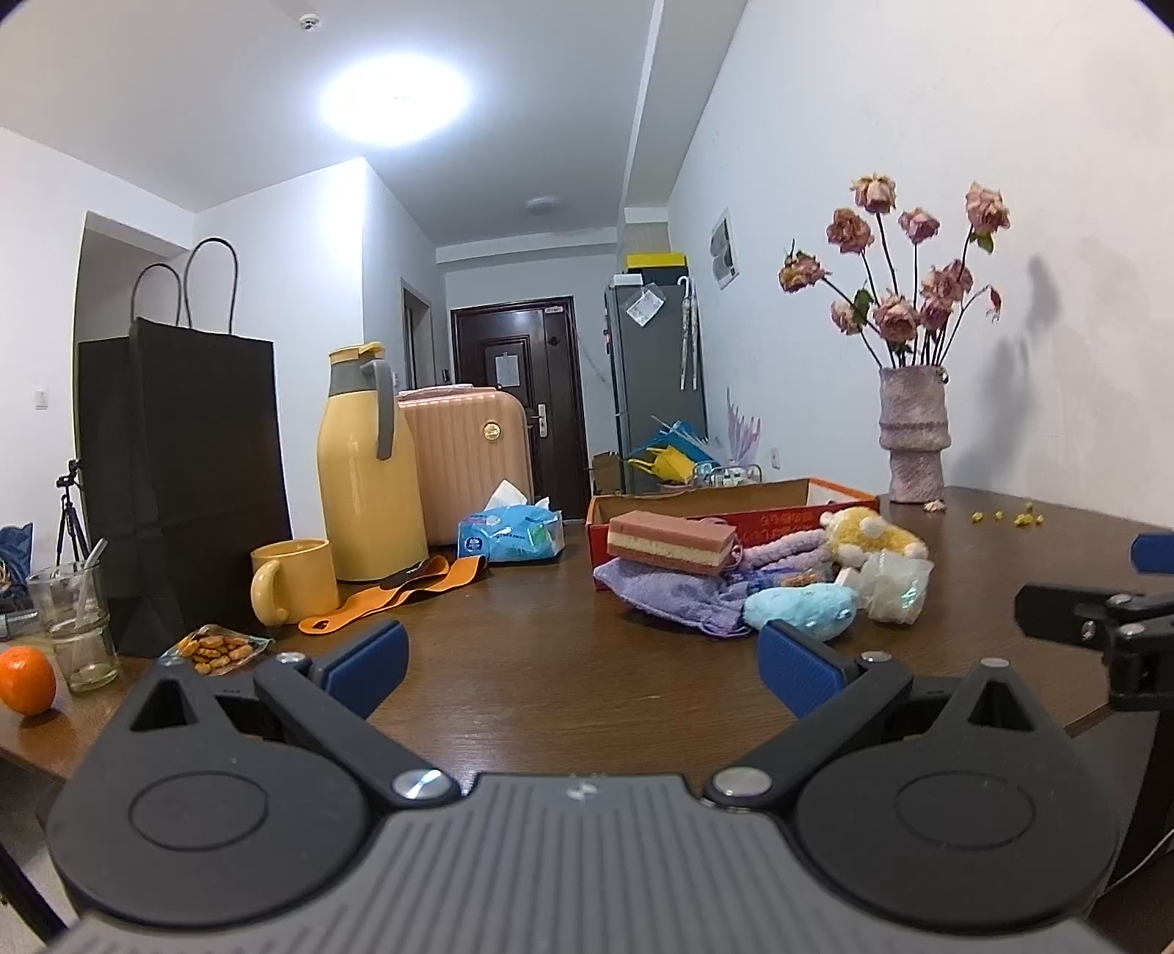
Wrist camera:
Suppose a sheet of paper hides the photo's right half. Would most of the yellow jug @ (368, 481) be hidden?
No.
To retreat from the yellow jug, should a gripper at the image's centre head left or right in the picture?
Right.
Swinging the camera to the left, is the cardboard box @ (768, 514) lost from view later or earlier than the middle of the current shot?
Earlier.
